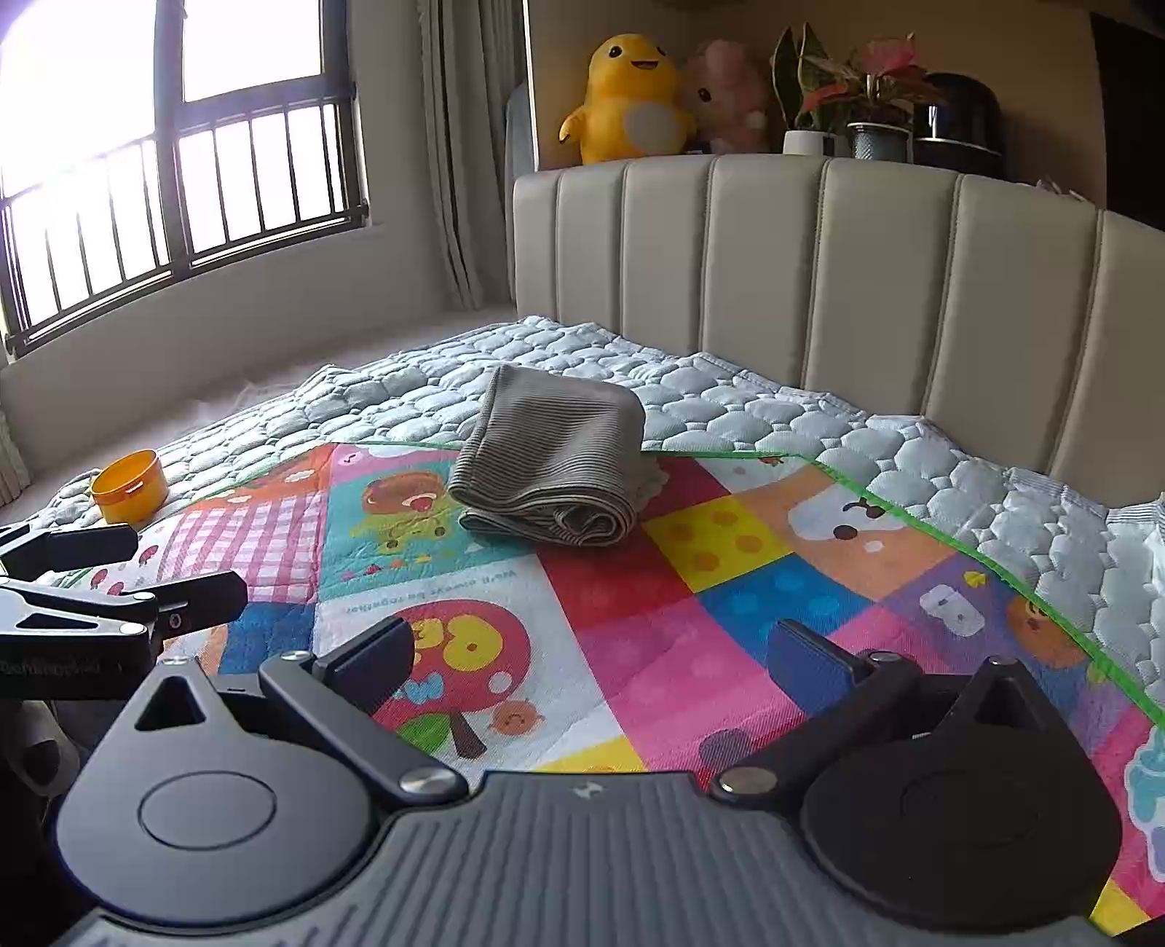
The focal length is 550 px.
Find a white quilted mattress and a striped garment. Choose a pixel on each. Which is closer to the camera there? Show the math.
White quilted mattress: at (410, 393), depth ≈ 83.8 cm
Striped garment: at (552, 465), depth ≈ 48.3 cm
Compare the depths: 48.3 < 83.8
Closer: striped garment
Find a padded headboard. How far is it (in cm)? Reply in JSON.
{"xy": [997, 310], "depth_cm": 47.3}
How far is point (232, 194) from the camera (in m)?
1.31
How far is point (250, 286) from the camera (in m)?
1.44
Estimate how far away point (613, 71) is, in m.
0.93
